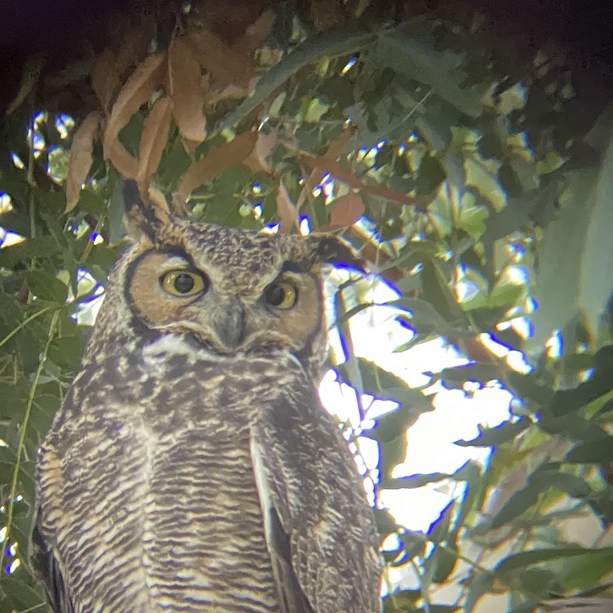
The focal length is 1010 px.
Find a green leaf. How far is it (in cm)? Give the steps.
Pixel: (295, 64)
Edge pixels: (216, 127), (357, 31)
Apparent size = √((357 - 216)² + (127 - 31)²) = 171 px
True size ≈ 14.1 cm
Depth = focal length × true size / apparent size = 1010 × 14.1 / 171 = 83.3 cm
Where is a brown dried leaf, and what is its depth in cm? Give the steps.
Pixel: (355, 179)
Edge pixels: (298, 154), (421, 202)
Apparent size = √((421 - 298)² + (202 - 154)²) = 132 px
True size ≈ 10.9 cm
Depth = focal length × true size / apparent size = 1010 × 10.9 / 132 = 83.4 cm
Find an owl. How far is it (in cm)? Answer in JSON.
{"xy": [202, 473], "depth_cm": 86.0}
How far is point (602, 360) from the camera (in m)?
0.80
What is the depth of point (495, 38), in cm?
82.8
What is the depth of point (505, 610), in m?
0.78
